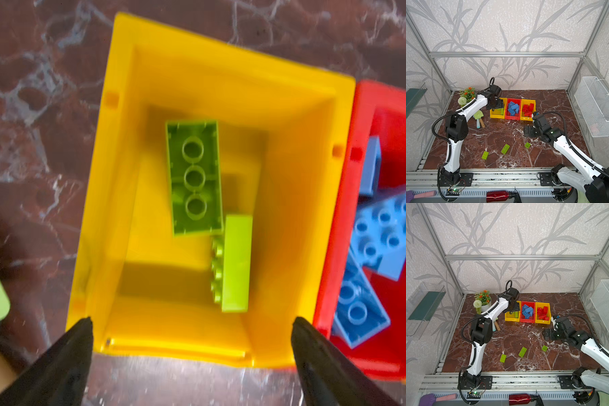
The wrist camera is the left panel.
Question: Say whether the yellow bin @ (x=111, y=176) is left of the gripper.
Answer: yes

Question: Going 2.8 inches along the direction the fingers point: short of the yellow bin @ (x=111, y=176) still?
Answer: no

